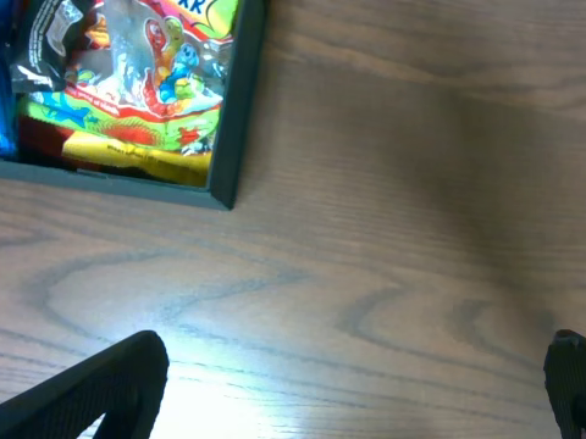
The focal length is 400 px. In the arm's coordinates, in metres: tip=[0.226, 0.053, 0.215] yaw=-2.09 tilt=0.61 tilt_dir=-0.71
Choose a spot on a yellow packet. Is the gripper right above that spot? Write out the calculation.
Yellow packet: pixel (182, 170)
Where the gripper would land: (313, 307)
Error right in the picture ≈ -0.101 m
Error up in the picture ≈ 0.101 m
Picture right, in the arm's axes = (cos(yaw), sin(yaw)) = (cos(-2.09), sin(-2.09)) = (-0.496, -0.868)
Picture up, in the arm's axes = (-sin(yaw), cos(yaw)) = (0.868, -0.496)
Move = error right · picture right + error up · picture up = -0.101 · (-0.496, -0.868) + 0.101 · (0.868, -0.496) = (0.138, 0.038) m
New position = tip + move = (0.226, 0.053) + (0.138, 0.038) = (0.364, 0.091) m
Distance to move = √(0.138² + 0.038²) = 0.143 m
Lined up (within 0.02 m)? 0.143 ≥ 0.02, so no
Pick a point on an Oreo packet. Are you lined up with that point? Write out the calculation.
Oreo packet: pixel (50, 32)
Where the gripper would land: (313, 307)
Error right in the picture ≈ -0.177 m
Error up in the picture ≈ 0.177 m
Picture right, in the arm's axes = (cos(yaw), sin(yaw)) = (cos(-2.09), sin(-2.09)) = (-0.496, -0.868)
Picture up, in the arm's axes = (-sin(yaw), cos(yaw)) = (0.868, -0.496)
Move = error right · picture right + error up · picture up = -0.177 · (-0.496, -0.868) + 0.177 · (0.868, -0.496) = (0.241, 0.066) m
New position = tip + move = (0.226, 0.053) + (0.241, 0.066) = (0.467, 0.119) m
Distance to move = √(0.241² + 0.066²) = 0.250 m
Lined up (within 0.02 m)? 0.250 ≥ 0.02, so no
